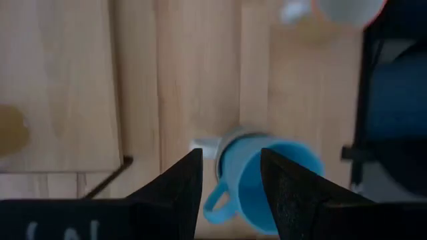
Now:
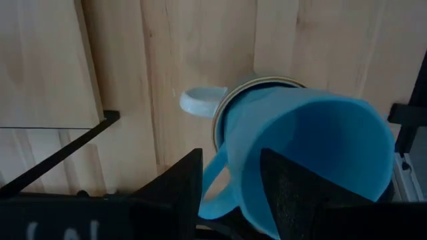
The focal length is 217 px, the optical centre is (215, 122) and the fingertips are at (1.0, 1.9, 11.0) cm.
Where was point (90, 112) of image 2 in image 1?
[113, 157]
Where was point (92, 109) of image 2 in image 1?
[115, 155]
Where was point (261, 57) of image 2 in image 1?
[246, 115]
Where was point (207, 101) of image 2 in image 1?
[208, 147]
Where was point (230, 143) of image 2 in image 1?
[228, 173]
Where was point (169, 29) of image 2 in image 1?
[177, 96]
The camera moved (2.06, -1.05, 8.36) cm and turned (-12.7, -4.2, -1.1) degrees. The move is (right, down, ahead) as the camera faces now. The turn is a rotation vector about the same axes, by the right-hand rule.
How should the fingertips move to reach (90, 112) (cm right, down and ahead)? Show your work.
In image 1: (113, 157)
Lens distortion: small
With the camera's turn undone = (113, 157) rotated by (12.7, 4.2, 1.1) degrees = (133, 107)
Parallax in x = 133 − 90 = 43 px
Pixels from centre = 133 − 215 = -82 px
Depth = (focal length × move right − pixels from centre × move ahead) ÷ parallax = (217 × 2.06 − (-82) × 8.36) ÷ 43 = (447.02 − (-685.52)) ÷ 43 = 1132.54 ÷ 43 = 26.3 cm
Right of the camera ≈ -15.3 cm
Down from the camera ≈ -1.2 cm
Offset = (right, down, depth) − fingertips = (-15.3, -1.2, 26.3) − (1.0, 1.9, 11.0) = (-16.3, -3.1, 15.3) cm
Would closing now pinch that exact spot? no
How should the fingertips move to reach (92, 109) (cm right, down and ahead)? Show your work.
In image 1: (115, 155)
Lens distortion: small
With the camera's turn undone = (115, 155) rotated by (12.7, 4.2, 1.1) degrees = (134, 105)
Parallax in x = 134 − 92 = 42 px
Pixels from centre = 134 − 215 = -81 px
Depth = (focal length × move right − pixels from centre × move ahead) ÷ parallax = (217 × 2.06 − (-81) × 8.36) ÷ 42 = (447.02 − (-677.16)) ÷ 42 = 1124.18 ÷ 42 = 26.8 cm
Right of the camera ≈ -15.4 cm
Down from the camera ≈ -1.6 cm
Offset = (right, down, depth) − fingertips = (-15.4, -1.6, 26.8) − (1.0, 1.9, 11.0) = (-16.4, -3.5, 15.8) cm
Would closing now pinch that exact spot? no
